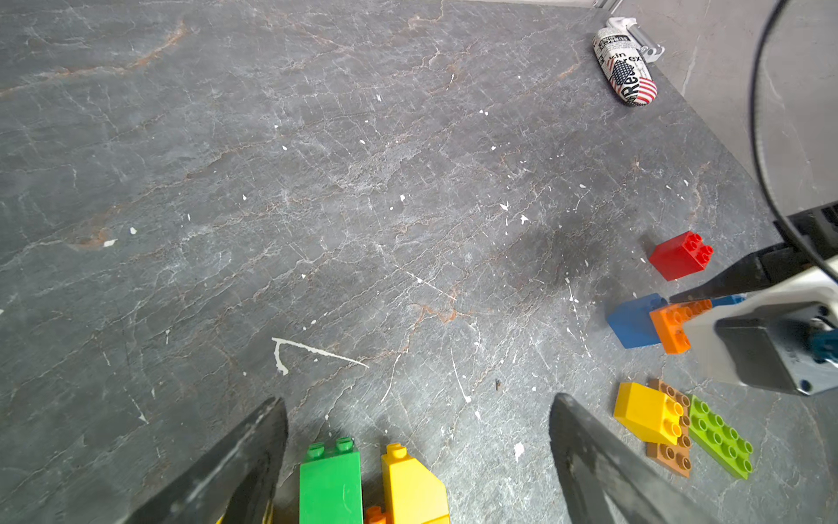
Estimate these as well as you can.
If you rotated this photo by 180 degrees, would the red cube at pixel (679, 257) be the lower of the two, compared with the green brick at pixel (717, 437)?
yes
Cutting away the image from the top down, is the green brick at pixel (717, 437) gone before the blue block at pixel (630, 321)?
no
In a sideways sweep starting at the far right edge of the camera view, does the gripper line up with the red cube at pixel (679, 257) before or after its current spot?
before
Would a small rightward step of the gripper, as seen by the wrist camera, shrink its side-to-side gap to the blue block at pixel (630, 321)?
yes
